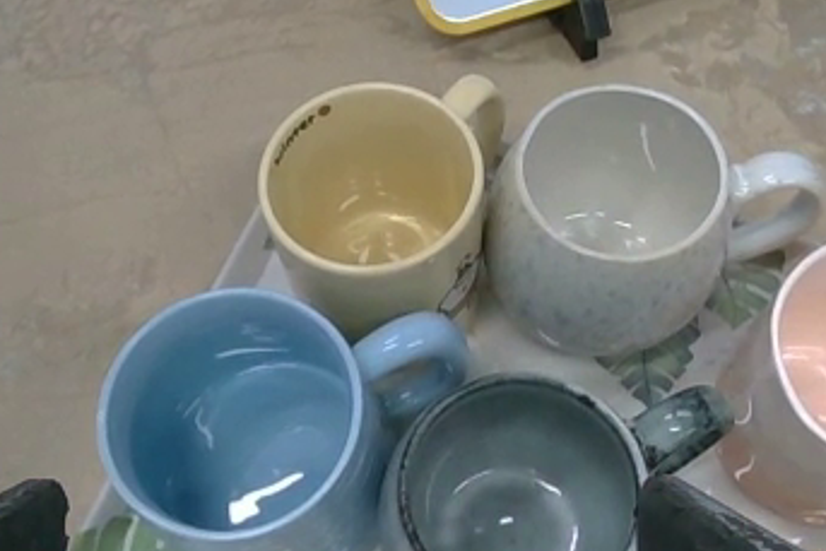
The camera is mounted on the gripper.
The grey-blue cup near 509,506 is positioned to the gripper's right.
The gap from the gripper tips to the yellow cup near 374,169 is around 24.9 centimeters.
In the photo, the light blue cup near 246,439 is found to the left of the gripper.
